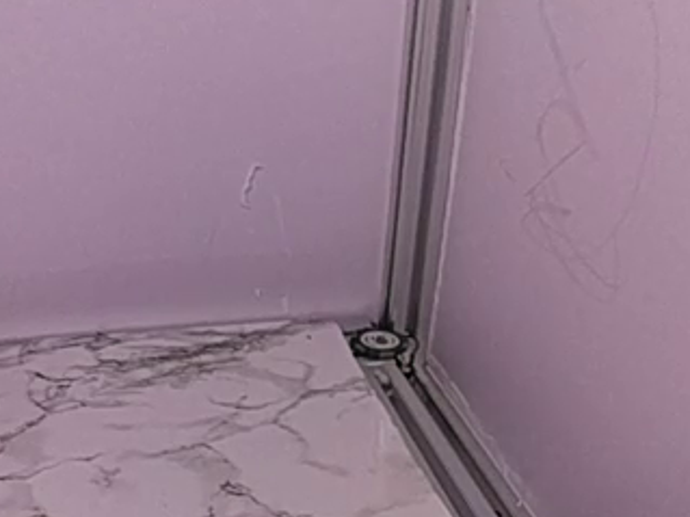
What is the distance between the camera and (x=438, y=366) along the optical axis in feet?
1.662

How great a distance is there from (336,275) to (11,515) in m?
0.293

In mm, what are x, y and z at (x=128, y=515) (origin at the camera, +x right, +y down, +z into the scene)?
(-95, 110, 301)

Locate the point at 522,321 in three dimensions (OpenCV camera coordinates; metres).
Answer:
(0.098, 0.034, 0.403)

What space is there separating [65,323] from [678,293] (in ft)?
1.259

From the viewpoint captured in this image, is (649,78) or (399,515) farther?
(399,515)

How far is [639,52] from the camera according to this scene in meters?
0.295

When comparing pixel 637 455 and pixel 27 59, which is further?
pixel 27 59

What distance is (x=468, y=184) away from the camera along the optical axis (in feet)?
1.527

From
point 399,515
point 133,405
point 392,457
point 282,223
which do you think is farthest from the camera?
point 282,223

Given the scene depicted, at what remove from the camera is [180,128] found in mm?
461

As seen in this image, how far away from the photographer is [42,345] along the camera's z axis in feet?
1.441

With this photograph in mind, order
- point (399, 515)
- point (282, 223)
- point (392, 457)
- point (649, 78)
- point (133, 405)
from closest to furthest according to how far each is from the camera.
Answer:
1. point (649, 78)
2. point (399, 515)
3. point (392, 457)
4. point (133, 405)
5. point (282, 223)

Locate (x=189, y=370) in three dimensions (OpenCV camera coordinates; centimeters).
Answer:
(-9.0, 6.4, 42.1)

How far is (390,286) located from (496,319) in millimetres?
117

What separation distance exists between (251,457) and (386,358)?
162 millimetres

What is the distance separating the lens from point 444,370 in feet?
1.640

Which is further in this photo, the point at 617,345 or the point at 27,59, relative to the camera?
the point at 27,59

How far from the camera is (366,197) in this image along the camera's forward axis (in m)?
0.514

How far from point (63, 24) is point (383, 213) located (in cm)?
24.8

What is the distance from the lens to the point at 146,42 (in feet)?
1.426

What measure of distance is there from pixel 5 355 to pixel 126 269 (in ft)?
0.331

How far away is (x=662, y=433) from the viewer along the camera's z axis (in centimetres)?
28.4
